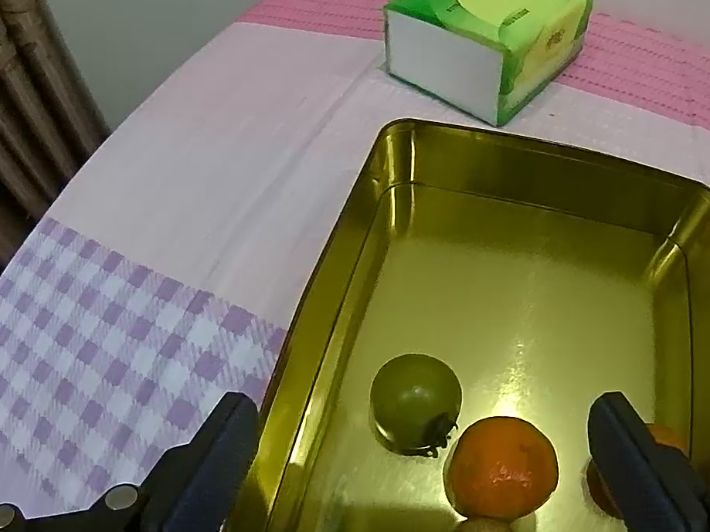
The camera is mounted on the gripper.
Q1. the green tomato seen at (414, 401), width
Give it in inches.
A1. 1.3 inches

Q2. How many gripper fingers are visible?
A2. Two fingers

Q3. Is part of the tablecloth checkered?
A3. Yes, purple and white

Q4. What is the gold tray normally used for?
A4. It is used for holding or carrying things such as food.

